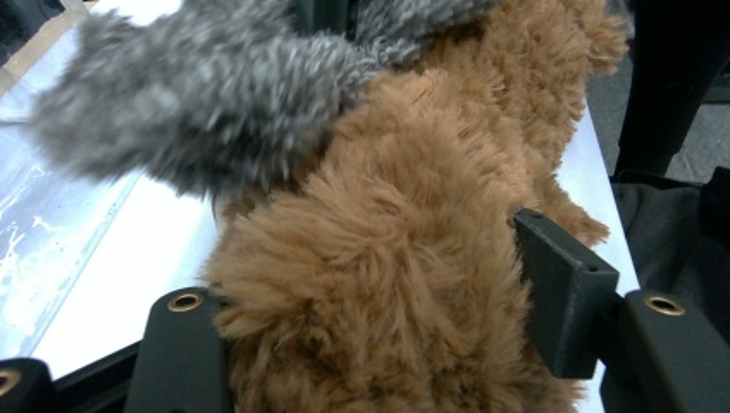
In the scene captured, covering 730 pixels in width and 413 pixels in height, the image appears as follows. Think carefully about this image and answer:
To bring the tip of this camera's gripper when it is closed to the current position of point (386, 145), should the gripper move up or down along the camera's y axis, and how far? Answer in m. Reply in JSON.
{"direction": "up", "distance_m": 0.020}

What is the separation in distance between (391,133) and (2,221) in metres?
0.315

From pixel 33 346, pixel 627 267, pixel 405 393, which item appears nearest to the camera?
pixel 405 393

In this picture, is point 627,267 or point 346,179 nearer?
point 346,179

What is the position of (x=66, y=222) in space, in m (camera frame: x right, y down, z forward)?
(-0.201, 0.011, 0.250)

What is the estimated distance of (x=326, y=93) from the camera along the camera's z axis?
8.3 cm

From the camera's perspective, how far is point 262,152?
0.246 ft

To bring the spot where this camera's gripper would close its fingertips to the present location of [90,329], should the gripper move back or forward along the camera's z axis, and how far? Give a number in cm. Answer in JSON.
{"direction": "forward", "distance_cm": 9.0}

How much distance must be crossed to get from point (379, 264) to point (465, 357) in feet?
0.074

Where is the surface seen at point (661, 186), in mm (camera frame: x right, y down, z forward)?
(323, -22, 403)

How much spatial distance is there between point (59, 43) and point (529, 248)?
1.679ft

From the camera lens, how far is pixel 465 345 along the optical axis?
0.218 feet

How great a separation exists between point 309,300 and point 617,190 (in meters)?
0.377

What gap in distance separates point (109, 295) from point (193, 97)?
0.193 m

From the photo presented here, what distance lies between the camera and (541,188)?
0.112 metres

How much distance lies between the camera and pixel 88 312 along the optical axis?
210 mm

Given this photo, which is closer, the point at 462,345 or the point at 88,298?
the point at 462,345

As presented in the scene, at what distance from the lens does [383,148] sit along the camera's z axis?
0.251 feet

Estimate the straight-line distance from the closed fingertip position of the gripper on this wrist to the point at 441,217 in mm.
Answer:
40

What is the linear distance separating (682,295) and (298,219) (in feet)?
0.928

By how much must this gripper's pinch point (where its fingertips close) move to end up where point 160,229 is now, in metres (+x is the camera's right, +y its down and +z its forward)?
(-0.139, 0.007, 0.122)

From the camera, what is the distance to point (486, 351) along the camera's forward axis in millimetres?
68

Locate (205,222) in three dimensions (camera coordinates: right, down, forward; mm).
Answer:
(-100, 10, 234)

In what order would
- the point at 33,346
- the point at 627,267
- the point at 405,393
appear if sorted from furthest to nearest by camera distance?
the point at 33,346
the point at 627,267
the point at 405,393

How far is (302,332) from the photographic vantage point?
63mm

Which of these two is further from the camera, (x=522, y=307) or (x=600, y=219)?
(x=600, y=219)

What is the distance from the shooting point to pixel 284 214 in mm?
71
